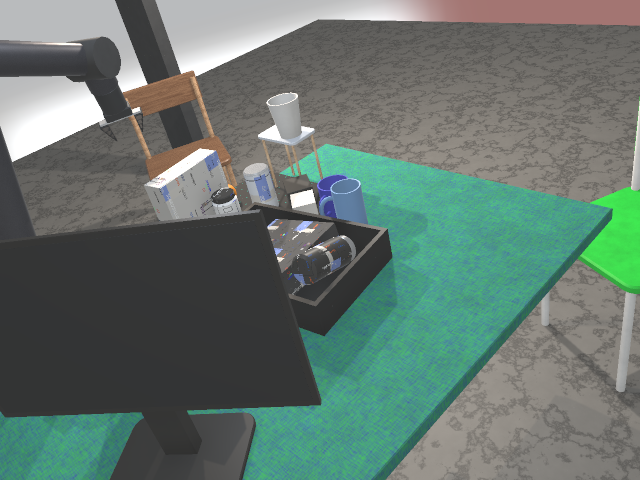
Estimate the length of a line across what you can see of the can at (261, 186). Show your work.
Actual size: about 6.4 cm
Edge pixels: (248, 190), (272, 183)
Size in pixels = sqrt((272 - 248)^2 + (190 - 183)^2) = 25 px
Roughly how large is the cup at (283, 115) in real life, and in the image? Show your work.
Actual size: about 11.7 cm
Edge pixels: (281, 94), (287, 138)
Size in pixels = sqrt((287 - 281)^2 + (138 - 94)^2) = 44 px
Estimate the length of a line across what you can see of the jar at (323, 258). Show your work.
Actual size: about 5.9 cm
Edge pixels: (317, 246), (330, 273)
Size in pixels = sqrt((330 - 317)^2 + (273 - 246)^2) = 30 px
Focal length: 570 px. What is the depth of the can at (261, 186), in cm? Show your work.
Depth = focal length * actual size / size in pixels = 570 * 6.4 / 25 = 145.9 cm
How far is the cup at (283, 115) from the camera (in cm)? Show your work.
Depth = focal length * actual size / size in pixels = 570 * 11.7 / 44 = 151.6 cm
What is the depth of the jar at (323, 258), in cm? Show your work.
Depth = focal length * actual size / size in pixels = 570 * 5.9 / 30 = 112.1 cm
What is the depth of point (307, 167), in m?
1.68
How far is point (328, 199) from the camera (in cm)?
131.6
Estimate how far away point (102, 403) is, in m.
0.84
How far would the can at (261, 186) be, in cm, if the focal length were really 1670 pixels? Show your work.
Depth = focal length * actual size / size in pixels = 1670 * 6.4 / 25 = 427.5 cm
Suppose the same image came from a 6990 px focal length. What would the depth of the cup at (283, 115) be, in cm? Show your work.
Depth = focal length * actual size / size in pixels = 6990 * 11.7 / 44 = 1858.7 cm
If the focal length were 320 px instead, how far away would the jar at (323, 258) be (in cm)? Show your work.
Depth = focal length * actual size / size in pixels = 320 * 5.9 / 30 = 62.9 cm
